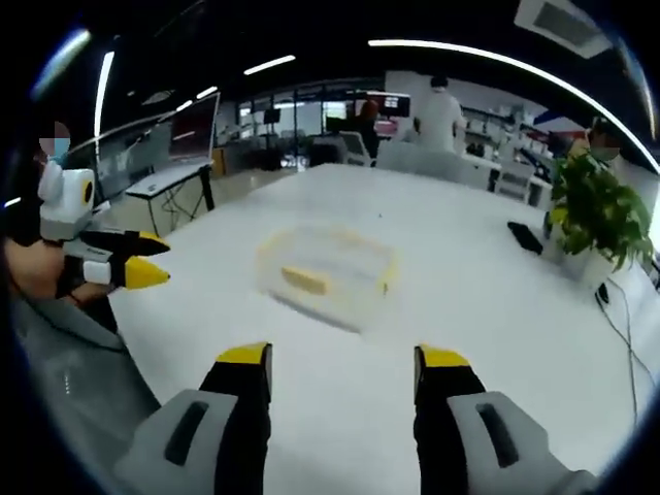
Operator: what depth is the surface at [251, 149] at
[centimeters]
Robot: ~452.9 centimeters
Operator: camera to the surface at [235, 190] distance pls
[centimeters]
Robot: ~336.3 centimeters
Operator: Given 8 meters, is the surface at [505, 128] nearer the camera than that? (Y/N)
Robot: Y
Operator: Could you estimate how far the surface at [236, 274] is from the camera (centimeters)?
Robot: ~35.5 centimeters
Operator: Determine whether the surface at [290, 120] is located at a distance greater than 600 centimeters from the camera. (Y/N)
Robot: N
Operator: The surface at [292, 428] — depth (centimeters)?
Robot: ~15.6 centimeters
